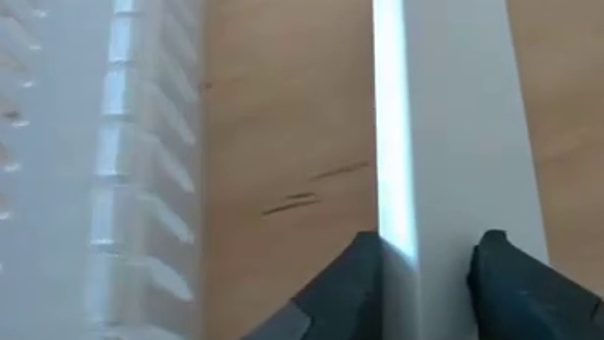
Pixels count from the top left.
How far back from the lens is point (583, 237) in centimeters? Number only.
13.5

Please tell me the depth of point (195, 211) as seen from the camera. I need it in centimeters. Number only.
16.3

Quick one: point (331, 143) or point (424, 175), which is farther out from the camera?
point (331, 143)

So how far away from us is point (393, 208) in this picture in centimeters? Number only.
9.5

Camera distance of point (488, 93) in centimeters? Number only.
10.7

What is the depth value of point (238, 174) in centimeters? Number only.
16.6

